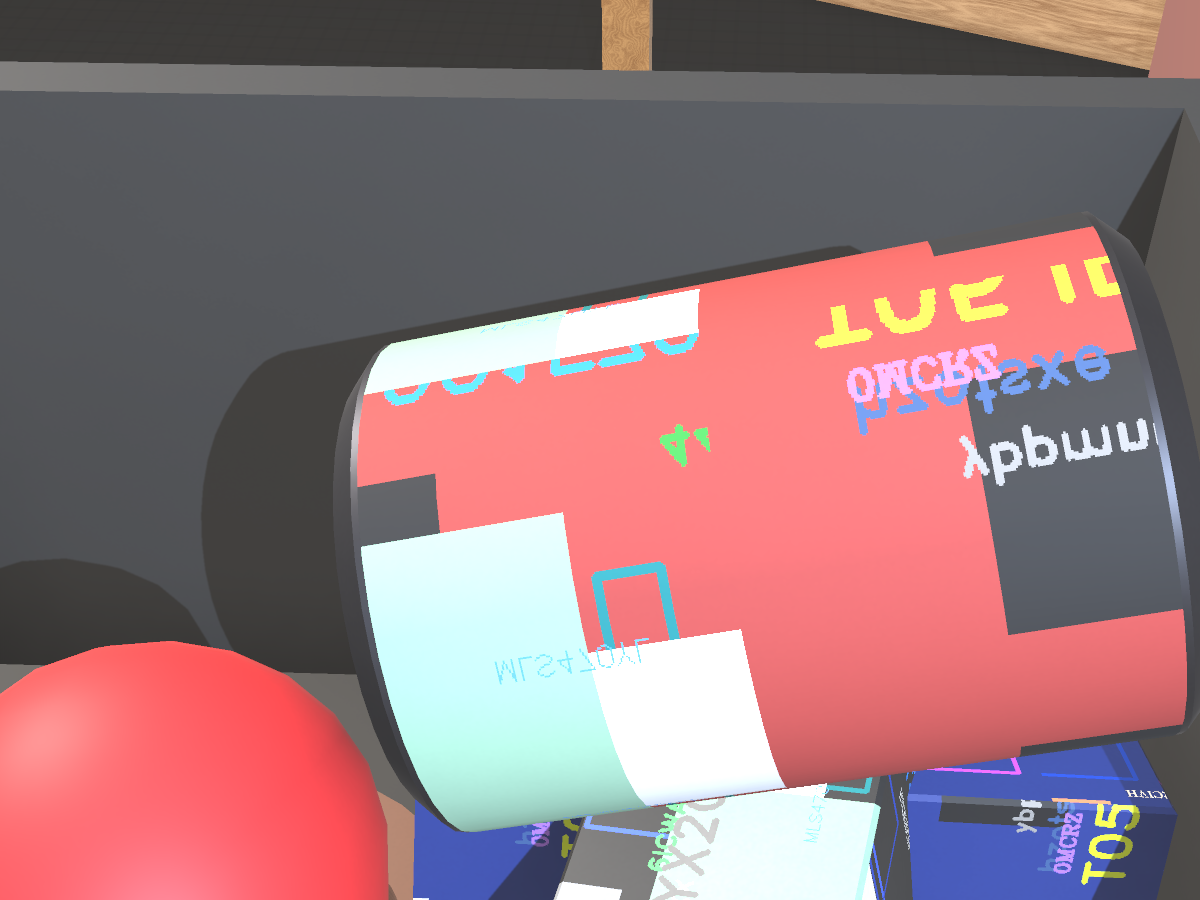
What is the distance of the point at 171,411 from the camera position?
14.48 inches

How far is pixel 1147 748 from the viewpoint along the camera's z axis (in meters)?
0.321

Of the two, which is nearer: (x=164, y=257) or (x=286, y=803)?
(x=286, y=803)

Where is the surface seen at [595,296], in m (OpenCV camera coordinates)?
(-0.001, -0.032, 0.342)

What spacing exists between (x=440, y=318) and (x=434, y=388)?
0.126 m

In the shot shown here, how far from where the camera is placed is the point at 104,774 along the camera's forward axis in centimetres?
18.3

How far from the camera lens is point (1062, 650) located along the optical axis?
203 millimetres

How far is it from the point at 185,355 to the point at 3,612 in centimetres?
10.4

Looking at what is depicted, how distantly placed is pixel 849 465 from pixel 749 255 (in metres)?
0.137

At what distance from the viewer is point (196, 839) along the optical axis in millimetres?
182

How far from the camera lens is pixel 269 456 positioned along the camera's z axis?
37.5 cm

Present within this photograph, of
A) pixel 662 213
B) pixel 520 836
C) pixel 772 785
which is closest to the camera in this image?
pixel 772 785

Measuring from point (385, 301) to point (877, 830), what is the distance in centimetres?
15.9

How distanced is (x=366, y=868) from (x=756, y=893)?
0.067 m

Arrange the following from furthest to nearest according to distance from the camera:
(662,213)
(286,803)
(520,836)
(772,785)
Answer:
(662,213) > (520,836) > (772,785) > (286,803)

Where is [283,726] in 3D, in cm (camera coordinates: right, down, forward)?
(-3.8, 3.3, 19.7)

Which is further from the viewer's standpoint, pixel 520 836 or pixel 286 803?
pixel 520 836

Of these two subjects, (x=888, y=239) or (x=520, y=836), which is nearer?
(x=520, y=836)

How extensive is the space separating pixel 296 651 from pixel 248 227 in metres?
0.129

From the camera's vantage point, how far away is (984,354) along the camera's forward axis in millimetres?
204

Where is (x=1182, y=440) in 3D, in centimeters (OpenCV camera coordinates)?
(7.0, -0.1, 19.8)

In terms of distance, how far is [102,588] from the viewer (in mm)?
407

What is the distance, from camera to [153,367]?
1.180ft
